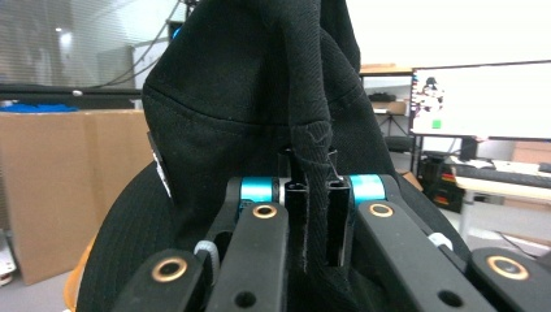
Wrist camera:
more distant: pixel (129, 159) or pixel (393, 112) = pixel (393, 112)
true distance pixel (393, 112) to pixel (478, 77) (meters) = 1.5
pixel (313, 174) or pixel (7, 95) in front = pixel (313, 174)
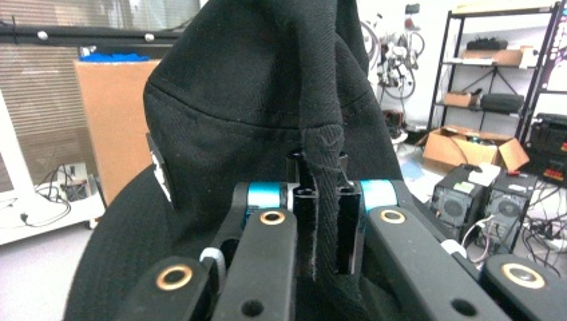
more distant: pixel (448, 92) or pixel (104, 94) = pixel (448, 92)
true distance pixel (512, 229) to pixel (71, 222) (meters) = 2.3
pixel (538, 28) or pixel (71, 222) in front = pixel (71, 222)
